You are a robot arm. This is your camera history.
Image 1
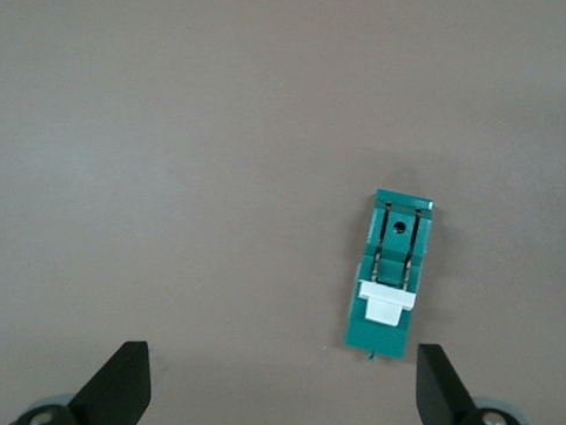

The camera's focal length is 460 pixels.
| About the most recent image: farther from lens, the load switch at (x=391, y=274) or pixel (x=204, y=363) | pixel (x=204, y=363) |
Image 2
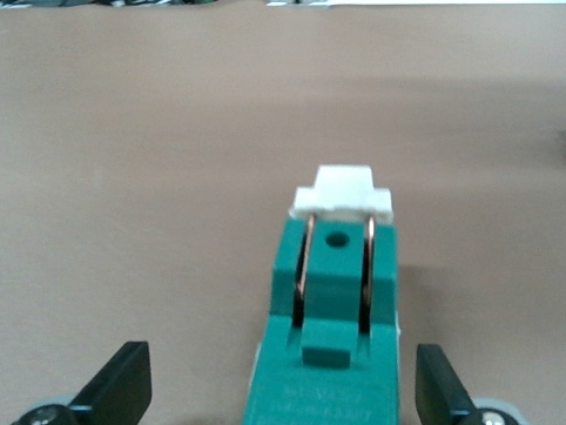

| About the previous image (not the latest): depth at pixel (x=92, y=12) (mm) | 442 |
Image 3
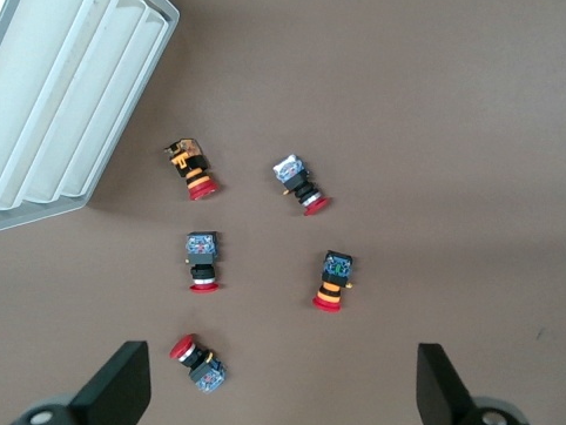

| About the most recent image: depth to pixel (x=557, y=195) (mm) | 587 |
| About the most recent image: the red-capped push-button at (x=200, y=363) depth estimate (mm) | 629 |
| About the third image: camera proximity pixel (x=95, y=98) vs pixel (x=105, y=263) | pixel (x=95, y=98) |
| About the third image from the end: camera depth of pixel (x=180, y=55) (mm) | 419 |
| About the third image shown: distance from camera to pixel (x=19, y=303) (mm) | 653 |
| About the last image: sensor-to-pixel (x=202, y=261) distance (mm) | 602 |
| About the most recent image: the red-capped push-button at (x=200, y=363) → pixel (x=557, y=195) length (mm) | 532 |
